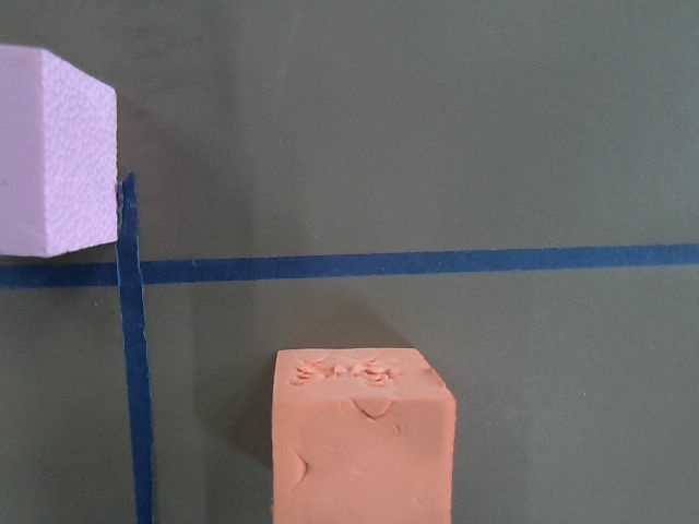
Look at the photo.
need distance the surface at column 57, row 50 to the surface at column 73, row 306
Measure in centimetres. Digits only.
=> 10.1
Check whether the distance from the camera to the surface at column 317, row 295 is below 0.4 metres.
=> Yes
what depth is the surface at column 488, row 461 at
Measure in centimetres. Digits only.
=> 24.1
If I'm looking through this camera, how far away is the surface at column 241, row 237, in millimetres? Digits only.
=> 214
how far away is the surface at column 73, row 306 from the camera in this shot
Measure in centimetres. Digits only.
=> 20.9
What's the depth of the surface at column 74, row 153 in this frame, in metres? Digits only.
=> 0.165
